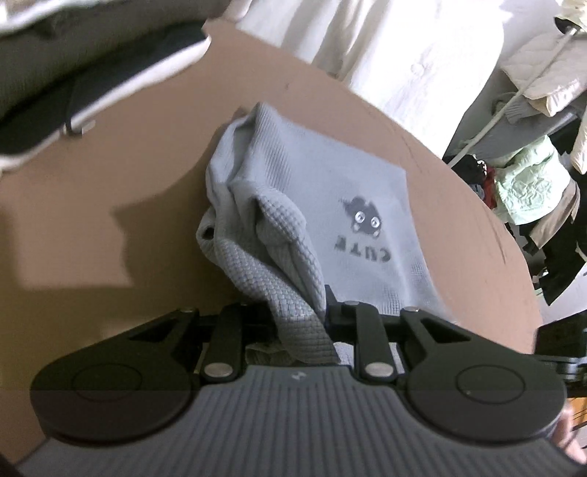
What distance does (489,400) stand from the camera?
45mm

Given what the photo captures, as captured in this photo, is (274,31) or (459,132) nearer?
(274,31)

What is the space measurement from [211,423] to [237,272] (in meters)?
0.07

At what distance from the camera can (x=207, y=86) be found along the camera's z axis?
0.830 ft

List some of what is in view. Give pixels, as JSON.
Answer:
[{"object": "brown tabletop", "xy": [128, 176]}]

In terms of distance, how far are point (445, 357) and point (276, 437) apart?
0.161 feet

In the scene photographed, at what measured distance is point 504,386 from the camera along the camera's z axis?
0.05 meters

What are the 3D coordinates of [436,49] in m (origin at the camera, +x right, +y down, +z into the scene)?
(0.442, -0.600, 0.629)

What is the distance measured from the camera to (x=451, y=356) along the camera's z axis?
0.206 ft

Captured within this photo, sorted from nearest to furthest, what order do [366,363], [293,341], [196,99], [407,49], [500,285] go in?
[366,363], [293,341], [196,99], [500,285], [407,49]

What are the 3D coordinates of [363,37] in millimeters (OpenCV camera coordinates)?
(194, -589, 626)

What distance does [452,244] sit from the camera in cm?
33.0

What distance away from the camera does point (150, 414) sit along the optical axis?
0.147 feet

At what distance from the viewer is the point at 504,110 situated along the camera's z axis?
768mm

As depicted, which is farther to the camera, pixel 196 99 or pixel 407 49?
pixel 407 49

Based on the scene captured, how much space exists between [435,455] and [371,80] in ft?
2.75

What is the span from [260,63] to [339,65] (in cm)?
47.4

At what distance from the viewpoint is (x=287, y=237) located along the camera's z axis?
0.11m
